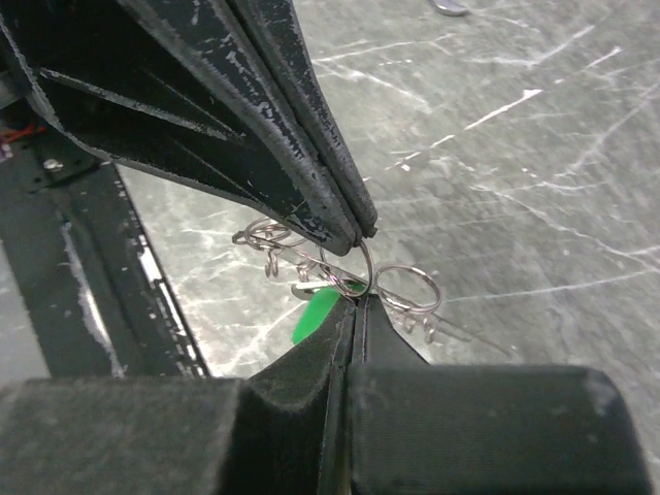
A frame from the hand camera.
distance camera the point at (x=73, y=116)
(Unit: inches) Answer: approx. 4.7 in
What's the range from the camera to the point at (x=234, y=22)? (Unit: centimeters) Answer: approx. 8.7 cm
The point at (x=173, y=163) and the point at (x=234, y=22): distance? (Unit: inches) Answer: approx. 1.9 in
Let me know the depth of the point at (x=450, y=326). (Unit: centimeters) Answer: approx. 40.4 cm
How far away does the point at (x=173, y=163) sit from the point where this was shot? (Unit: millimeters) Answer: approx. 123 mm
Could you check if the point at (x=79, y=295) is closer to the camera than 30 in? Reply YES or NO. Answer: YES
